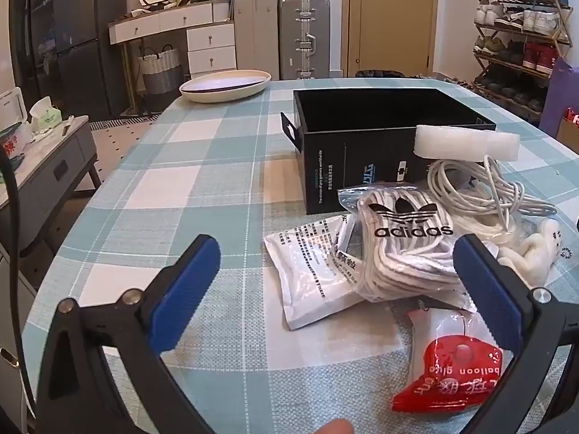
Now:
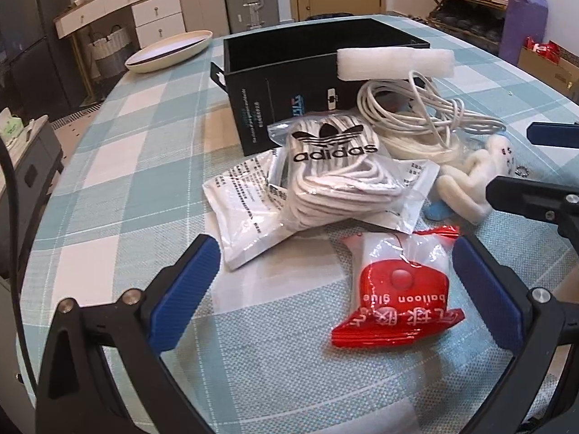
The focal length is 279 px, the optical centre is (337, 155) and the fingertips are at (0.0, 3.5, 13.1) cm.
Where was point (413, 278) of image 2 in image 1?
[473, 353]
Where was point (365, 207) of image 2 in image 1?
[439, 287]
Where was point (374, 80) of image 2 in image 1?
[448, 160]
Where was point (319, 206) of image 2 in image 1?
[398, 283]
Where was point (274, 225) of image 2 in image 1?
[341, 292]
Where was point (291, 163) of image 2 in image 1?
[370, 236]
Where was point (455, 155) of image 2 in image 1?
[512, 237]
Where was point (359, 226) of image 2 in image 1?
[425, 302]
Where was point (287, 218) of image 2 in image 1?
[363, 290]
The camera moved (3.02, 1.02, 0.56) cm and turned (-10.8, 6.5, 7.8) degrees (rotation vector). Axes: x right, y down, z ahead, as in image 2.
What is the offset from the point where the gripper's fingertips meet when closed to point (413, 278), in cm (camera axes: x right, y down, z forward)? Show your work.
In image 1: (473, 353)
Lens distortion: too large to triangulate
Depth by eye ≈ 11.5 cm
Right of the camera ≈ 3.5 cm
Down from the camera ≈ 5.6 cm
Offset = (right, down, depth) - fingertips = (3.5, 5.6, 11.5) - (0.0, 3.5, 13.1) = (3.5, 2.1, -1.6) cm
Between the fingers? maybe
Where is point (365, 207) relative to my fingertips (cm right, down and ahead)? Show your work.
In image 1: (439, 287)
Lens distortion: too large to triangulate
Depth by eye ≈ 13.2 cm
Right of the camera = (x - centre x) × depth / focal length = (365 - 337) × 13.2 / 279 = 1.3 cm
Down from the camera = (y - centre y) × depth / focal length = (207 - 155) × 13.2 / 279 = 2.5 cm
Offset = (right, down, depth) - fingertips = (1.3, 2.5, 13.2) - (0.0, 3.5, 13.1) = (1.3, -1.0, 0.1) cm
Between the fingers? yes
